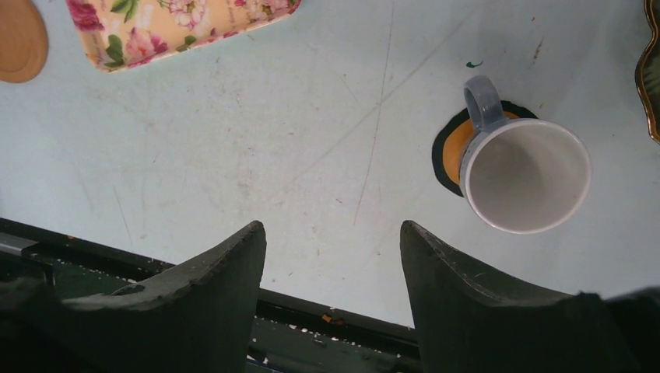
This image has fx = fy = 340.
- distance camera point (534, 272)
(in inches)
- It's about 11.8 in away.
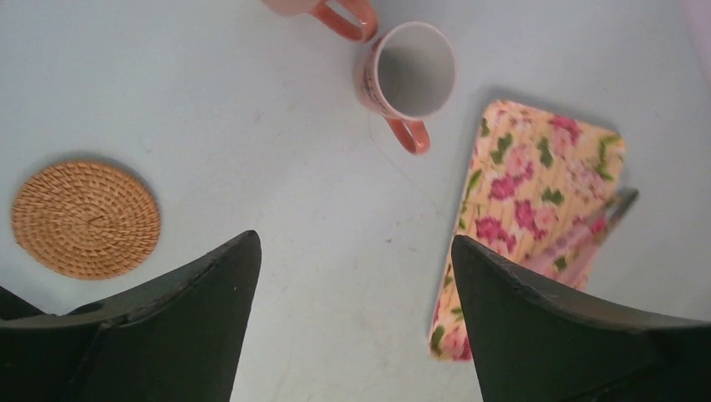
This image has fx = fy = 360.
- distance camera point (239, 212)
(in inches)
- It's about 12.8 in away.
